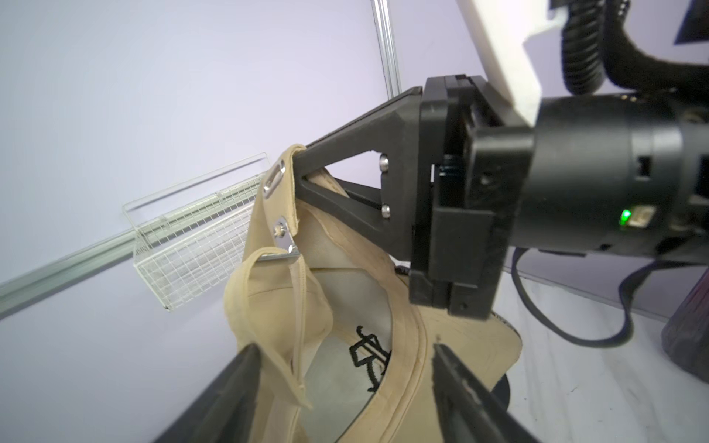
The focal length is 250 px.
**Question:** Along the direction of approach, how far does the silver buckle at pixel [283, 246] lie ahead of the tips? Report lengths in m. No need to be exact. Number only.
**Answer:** 0.04

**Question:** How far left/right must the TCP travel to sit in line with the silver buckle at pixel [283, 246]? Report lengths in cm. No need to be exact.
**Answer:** left by 3

